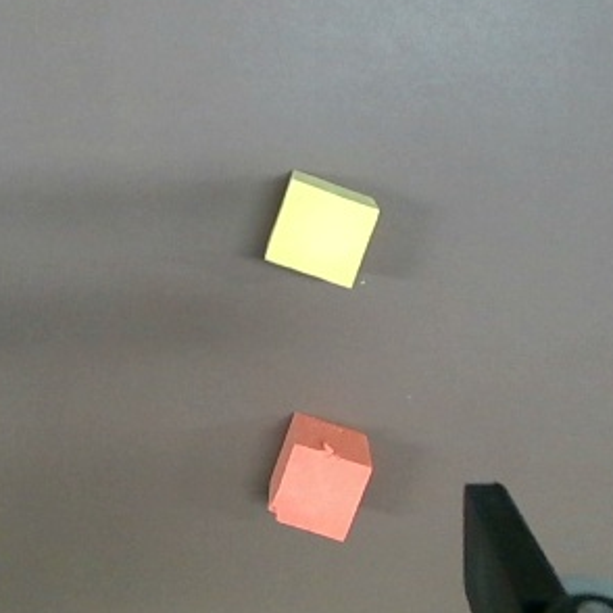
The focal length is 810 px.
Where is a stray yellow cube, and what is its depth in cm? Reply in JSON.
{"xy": [326, 222], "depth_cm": 54.3}
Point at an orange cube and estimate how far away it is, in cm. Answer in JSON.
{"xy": [322, 476], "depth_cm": 57.1}
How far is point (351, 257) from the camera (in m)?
0.546
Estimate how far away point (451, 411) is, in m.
0.623
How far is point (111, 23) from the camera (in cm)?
58.4
